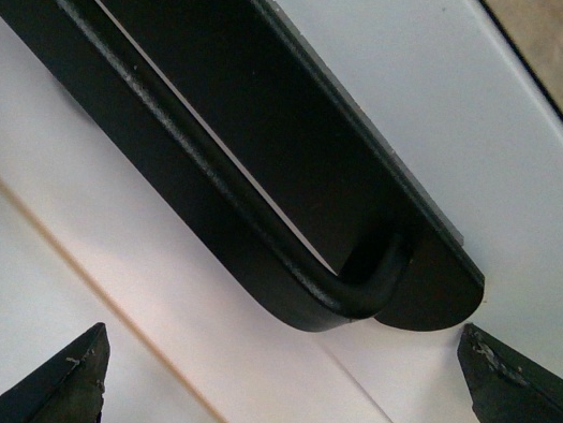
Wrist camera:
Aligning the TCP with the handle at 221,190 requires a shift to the left.
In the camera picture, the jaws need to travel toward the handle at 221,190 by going up.
